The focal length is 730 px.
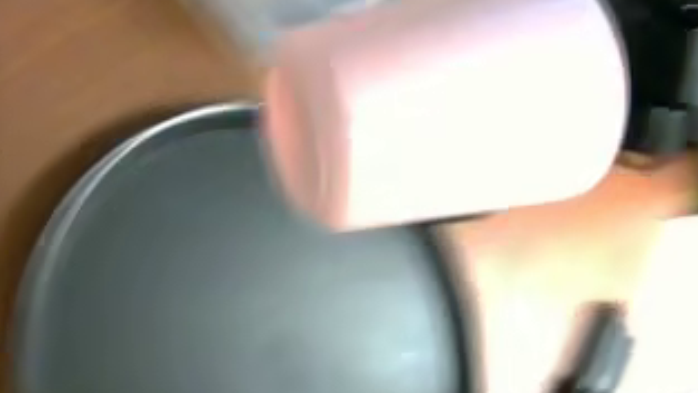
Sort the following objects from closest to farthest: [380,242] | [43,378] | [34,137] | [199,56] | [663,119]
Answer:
[663,119], [43,378], [34,137], [199,56], [380,242]

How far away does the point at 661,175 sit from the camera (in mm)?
920

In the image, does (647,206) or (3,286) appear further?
(647,206)

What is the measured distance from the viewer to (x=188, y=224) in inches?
19.11

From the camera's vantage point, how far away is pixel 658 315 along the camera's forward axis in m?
0.833

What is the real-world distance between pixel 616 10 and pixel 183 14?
13.86 inches

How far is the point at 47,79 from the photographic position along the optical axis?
1.483 ft

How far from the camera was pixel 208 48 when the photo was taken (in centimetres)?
53.7

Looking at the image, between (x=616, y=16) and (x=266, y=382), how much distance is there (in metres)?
0.336

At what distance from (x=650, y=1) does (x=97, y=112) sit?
0.345 meters

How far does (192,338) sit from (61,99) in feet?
0.571

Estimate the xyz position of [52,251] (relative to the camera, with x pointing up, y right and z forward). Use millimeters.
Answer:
(-32, -173, 418)

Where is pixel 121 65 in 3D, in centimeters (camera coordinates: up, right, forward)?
(8.9, -15.5, 48.7)

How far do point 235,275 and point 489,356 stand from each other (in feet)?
0.861

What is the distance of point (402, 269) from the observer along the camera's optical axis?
599 mm

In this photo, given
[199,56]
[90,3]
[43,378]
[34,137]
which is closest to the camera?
[43,378]

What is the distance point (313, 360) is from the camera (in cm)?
52.1

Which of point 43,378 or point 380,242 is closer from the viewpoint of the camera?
point 43,378

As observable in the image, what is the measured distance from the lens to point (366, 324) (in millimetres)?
560

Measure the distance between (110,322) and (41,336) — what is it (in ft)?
0.136

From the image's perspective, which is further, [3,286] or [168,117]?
[168,117]

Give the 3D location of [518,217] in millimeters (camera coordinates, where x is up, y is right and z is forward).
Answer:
(-21, 167, 720)

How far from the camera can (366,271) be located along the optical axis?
57.4cm
